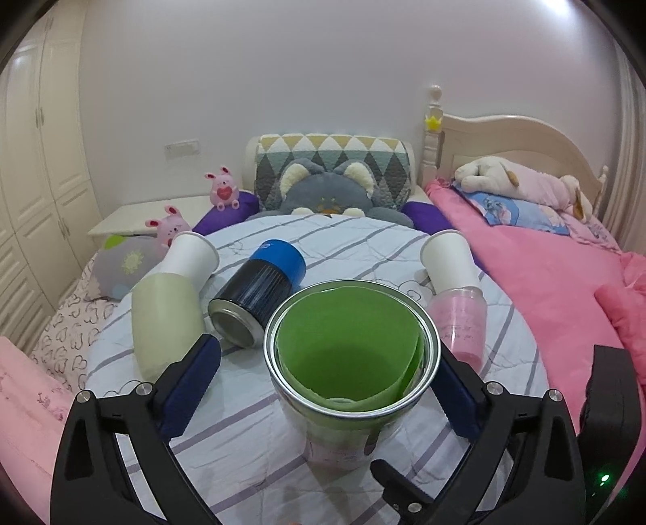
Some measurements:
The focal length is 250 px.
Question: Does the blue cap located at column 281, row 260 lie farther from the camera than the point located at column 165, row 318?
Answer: Yes.

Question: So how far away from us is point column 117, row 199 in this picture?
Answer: Roughly 1.302m.

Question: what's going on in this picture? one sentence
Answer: a gripper is reaching over a white striped cover with an open metal-rimmed container, green inside, and a few capped bottles on it, in a bedroom with a pink bed and stuffed toys.

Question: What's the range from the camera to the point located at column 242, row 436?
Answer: Roughly 0.156m.

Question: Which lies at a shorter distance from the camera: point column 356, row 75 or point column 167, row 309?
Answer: Point column 167, row 309.

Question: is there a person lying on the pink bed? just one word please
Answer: no

